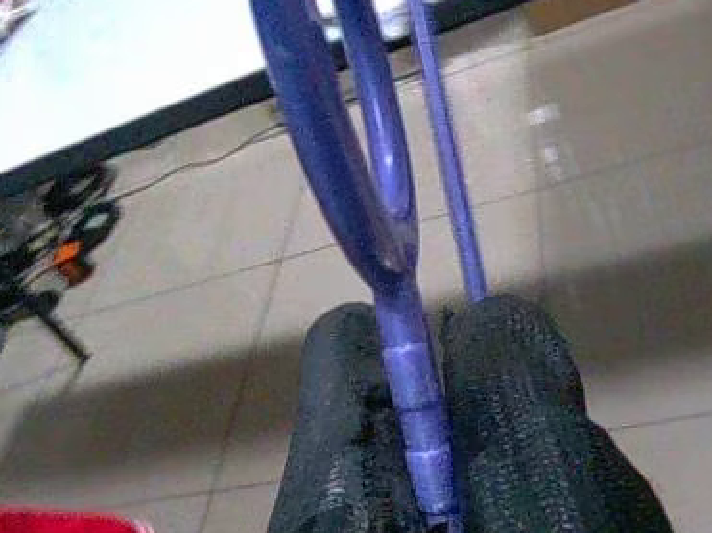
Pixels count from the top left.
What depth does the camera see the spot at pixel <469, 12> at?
The camera is 39.4 cm from the spot at pixel <469, 12>.
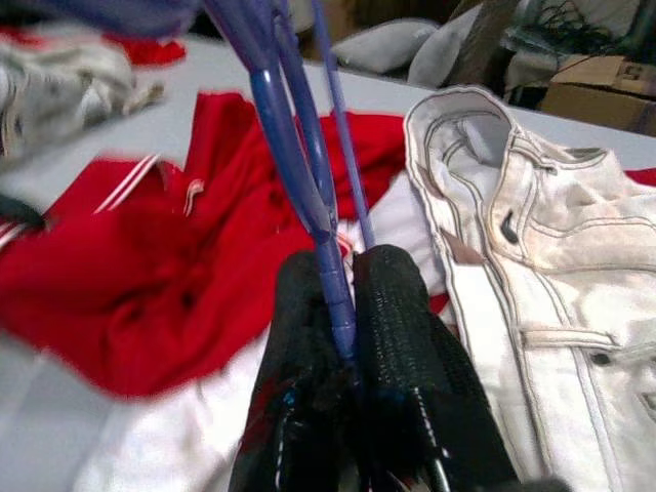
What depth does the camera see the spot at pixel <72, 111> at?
The camera is 41.6 cm from the spot at pixel <72, 111>.
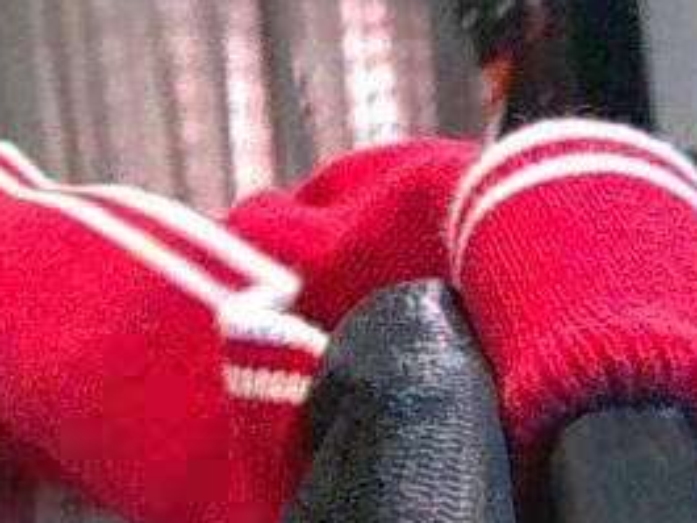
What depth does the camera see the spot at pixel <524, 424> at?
The camera is 7.0 cm from the spot at pixel <524, 424>.
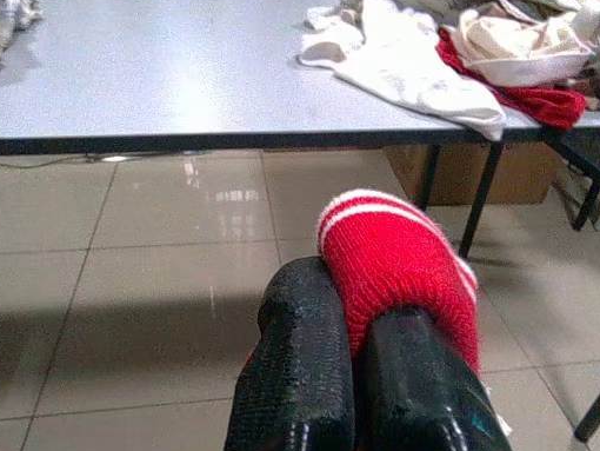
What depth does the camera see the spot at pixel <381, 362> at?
The camera is 6.2 cm from the spot at pixel <381, 362>.
